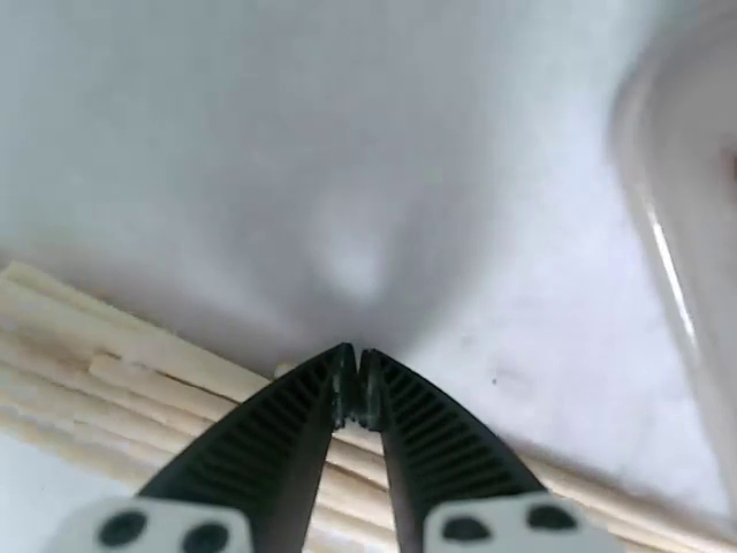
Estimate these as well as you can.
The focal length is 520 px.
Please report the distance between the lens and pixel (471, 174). Roughly 11.3 cm
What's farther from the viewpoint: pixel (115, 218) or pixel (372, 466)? Pixel (372, 466)
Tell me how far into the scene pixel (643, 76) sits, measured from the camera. Roughly 10.3 cm
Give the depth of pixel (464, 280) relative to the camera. Roughly 12.4 cm
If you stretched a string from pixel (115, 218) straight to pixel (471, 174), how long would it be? Roughly 8.1 cm
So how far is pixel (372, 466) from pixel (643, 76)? Roughly 11.4 cm
